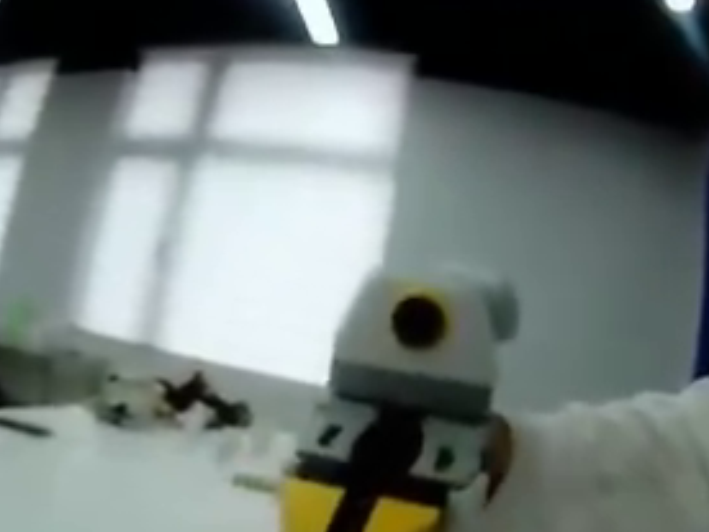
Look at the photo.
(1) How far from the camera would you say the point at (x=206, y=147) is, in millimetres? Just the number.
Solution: 2800
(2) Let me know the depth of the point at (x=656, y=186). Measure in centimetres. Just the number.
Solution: 246.7
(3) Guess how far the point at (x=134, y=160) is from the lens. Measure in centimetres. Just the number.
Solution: 284.0
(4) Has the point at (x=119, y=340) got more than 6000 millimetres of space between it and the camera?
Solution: No.
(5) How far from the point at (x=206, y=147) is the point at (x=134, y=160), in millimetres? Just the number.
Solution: 436
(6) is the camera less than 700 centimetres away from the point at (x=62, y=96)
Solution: Yes.
